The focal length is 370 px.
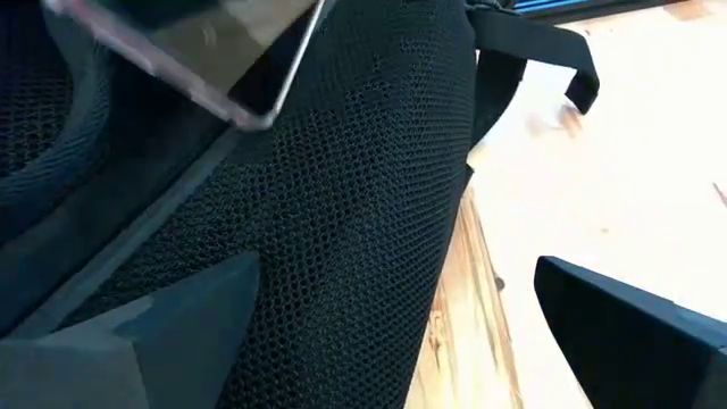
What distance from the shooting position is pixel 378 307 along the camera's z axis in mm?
117

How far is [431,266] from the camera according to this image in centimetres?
13.2

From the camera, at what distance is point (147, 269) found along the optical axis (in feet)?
0.323

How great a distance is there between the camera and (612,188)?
25.4 cm

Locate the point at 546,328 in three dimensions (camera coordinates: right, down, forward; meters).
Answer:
(0.101, 0.068, 0.205)

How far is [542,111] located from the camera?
0.315 m

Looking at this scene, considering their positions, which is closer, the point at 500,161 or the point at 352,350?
the point at 352,350

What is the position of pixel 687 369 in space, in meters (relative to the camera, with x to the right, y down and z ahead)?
(0.054, 0.027, 0.061)

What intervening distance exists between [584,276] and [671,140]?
263mm

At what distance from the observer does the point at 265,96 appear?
0.117 m

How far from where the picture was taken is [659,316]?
0.067 m

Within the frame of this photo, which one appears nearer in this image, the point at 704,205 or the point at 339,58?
the point at 339,58

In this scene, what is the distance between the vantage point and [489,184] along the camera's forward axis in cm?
27.6

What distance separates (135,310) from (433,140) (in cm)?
11.3

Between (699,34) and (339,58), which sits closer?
(339,58)

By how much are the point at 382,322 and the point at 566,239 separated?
17.3cm

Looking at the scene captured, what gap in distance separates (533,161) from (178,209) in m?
0.256

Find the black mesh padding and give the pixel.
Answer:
[340,205]
